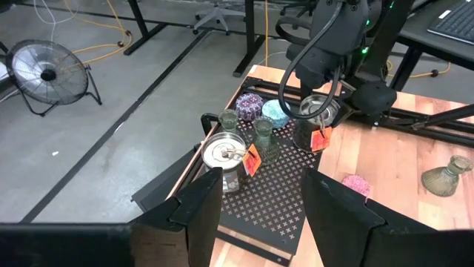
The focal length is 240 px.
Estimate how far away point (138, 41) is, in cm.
276.7
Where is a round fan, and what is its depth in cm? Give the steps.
Location: (48, 73)
Opposite edges: (45, 40), (57, 104)
Size in the image = sqrt((57 - 45)**2 + (104 - 40)**2) = 65 px
Actual size ~ 49.7 cm
Depth = focal length * actual size / size in the image = 240 * 49.7 / 65 = 183.5 cm
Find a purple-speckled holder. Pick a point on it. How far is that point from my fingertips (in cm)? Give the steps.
Where the fingertips would meet: at (261, 177), depth ~ 11.0 cm
Purple-speckled holder: at (249, 103), depth ~ 54.4 cm
Ahead = object depth - fingertip depth = 54.4 - 11.0 = 43.4 cm
Right of the fingertips ~ 1.3 cm
Down from the fingertips ~ -9.2 cm
Total distance = sqrt(ahead**2 + right**2 + down**2) = sqrt(43.4**2 + 1.3**2 + (-9.2)**2) = 44.4 cm
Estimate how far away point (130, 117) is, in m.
2.001
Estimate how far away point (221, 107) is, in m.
2.016
